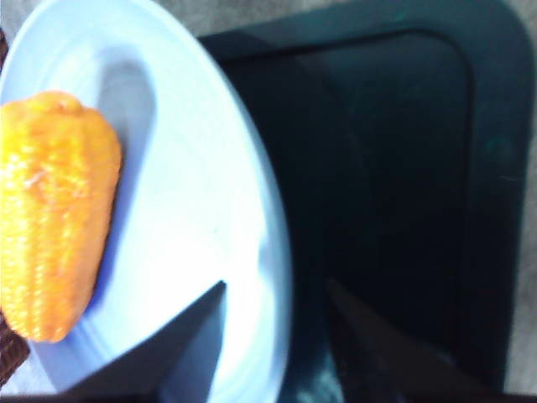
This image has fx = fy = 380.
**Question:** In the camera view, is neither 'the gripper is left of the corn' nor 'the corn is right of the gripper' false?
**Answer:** No.

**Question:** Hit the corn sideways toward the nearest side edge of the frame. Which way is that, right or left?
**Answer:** Left.

